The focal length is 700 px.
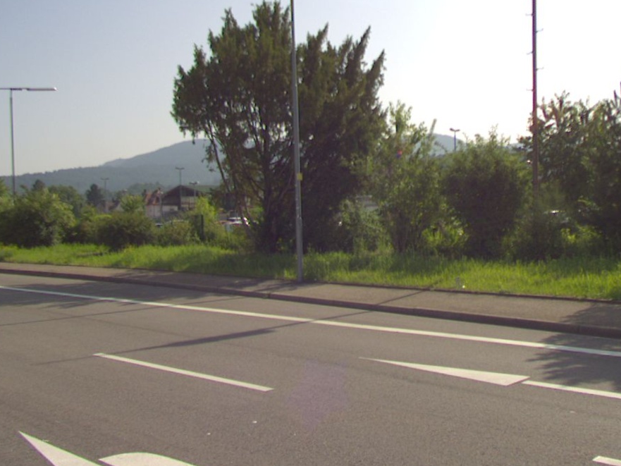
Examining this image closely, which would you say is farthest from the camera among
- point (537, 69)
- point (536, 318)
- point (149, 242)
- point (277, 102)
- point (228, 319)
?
point (149, 242)

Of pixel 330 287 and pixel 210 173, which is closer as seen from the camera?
pixel 330 287

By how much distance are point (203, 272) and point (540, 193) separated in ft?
30.1

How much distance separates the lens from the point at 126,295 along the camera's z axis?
16353 mm

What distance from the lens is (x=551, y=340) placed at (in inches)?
350

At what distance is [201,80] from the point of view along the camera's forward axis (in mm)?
20451

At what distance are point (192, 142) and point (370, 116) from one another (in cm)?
562

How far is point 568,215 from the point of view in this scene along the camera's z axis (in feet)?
52.6

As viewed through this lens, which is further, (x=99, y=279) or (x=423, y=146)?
(x=99, y=279)

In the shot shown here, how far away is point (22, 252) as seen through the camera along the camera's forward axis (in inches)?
1257

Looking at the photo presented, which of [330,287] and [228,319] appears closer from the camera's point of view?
[228,319]

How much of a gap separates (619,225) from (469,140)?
4.19 meters

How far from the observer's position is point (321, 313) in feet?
40.2

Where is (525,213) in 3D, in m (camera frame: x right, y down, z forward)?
(4.96, -0.45, 16.01)

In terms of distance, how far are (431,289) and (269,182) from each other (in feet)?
28.4

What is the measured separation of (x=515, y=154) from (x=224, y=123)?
26.0 ft

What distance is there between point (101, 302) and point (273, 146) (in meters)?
6.41

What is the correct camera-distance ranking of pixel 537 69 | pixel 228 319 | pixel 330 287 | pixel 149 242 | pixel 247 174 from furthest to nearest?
1. pixel 149 242
2. pixel 247 174
3. pixel 537 69
4. pixel 330 287
5. pixel 228 319

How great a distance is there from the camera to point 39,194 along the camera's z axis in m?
33.9

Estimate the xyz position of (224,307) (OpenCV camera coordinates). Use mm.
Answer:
(-1642, 1381, 13607)

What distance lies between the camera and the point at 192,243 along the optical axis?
2801 centimetres

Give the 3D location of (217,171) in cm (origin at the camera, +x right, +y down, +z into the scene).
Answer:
(-291, -188, 2236)

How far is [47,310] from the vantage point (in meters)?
13.7
